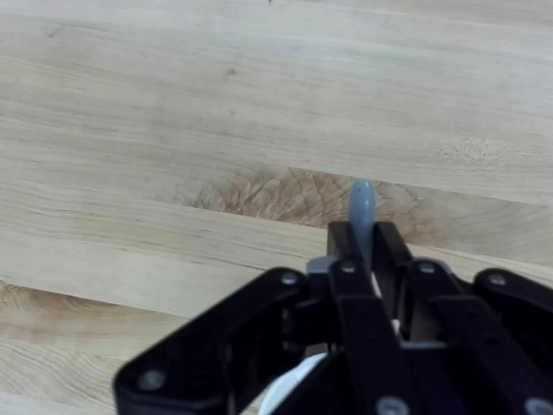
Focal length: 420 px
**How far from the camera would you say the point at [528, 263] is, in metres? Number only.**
0.303

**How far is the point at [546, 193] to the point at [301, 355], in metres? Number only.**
0.266

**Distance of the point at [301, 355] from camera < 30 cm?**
yes

